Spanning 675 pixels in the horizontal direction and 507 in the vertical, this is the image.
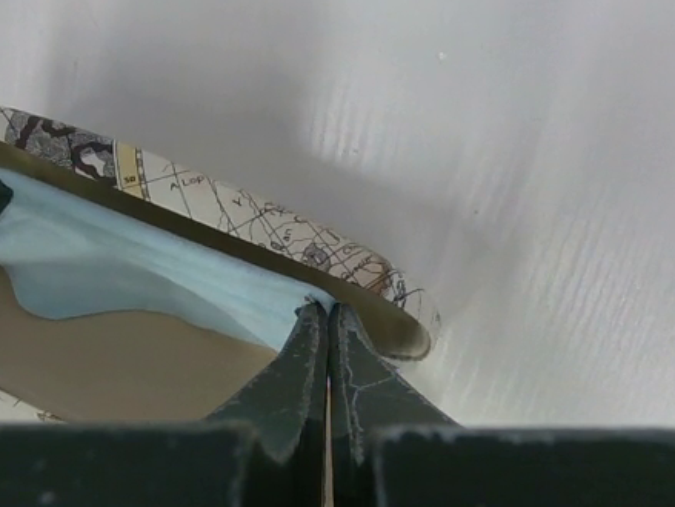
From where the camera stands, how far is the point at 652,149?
0.166 metres

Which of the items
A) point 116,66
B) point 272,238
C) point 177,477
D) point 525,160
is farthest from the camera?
point 116,66

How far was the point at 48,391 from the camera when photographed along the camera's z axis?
0.589 ft

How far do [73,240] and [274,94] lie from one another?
76 millimetres

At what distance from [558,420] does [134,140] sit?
0.169 meters

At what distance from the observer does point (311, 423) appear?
7.8cm

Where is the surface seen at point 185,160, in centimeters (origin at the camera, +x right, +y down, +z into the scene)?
(-5.2, -3.2, 20.4)

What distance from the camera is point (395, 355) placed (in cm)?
16.7

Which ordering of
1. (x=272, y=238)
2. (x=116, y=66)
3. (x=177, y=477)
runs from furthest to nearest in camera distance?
(x=116, y=66) → (x=272, y=238) → (x=177, y=477)

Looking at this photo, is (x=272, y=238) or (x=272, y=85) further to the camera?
(x=272, y=85)

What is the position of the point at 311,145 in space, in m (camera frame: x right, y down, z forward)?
(-0.008, -0.035, 0.192)

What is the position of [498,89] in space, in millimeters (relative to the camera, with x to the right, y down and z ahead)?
(47, -48, 174)

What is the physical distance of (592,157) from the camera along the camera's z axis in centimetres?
17.0

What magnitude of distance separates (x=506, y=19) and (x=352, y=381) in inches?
4.86

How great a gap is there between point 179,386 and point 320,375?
0.096 meters

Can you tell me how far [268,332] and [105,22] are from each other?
122mm

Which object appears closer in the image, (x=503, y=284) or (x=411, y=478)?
(x=411, y=478)

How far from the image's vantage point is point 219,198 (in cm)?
15.0

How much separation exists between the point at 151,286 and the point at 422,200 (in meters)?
0.086

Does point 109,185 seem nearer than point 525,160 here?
Yes

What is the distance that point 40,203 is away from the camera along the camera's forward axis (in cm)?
17.1

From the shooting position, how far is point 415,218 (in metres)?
0.187

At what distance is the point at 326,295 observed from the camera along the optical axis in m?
0.149
